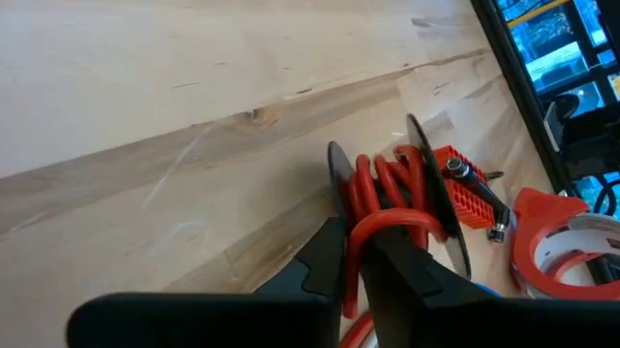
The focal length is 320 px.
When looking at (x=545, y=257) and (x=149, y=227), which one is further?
(x=545, y=257)

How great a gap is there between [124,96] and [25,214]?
38mm

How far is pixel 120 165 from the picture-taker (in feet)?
0.278

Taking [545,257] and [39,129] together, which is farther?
[545,257]

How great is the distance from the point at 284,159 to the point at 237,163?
2.0cm

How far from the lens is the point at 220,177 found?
4.05 inches

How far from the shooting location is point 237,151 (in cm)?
11.0

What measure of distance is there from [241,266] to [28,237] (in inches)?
2.05

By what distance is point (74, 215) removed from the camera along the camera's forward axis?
0.076 meters

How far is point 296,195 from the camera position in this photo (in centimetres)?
12.1

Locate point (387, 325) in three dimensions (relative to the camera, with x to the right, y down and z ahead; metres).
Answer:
(0.018, 0.035, 0.073)

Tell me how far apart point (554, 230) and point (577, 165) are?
0.317m

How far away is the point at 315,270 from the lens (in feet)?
0.219

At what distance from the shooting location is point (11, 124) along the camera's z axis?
0.237 feet

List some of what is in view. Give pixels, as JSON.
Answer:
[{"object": "red wire", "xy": [392, 197]}]

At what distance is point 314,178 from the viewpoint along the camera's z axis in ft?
0.426

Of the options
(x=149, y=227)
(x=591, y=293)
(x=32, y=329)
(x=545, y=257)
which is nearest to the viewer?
(x=32, y=329)

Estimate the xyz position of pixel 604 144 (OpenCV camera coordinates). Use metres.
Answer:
(0.454, -0.046, 0.480)
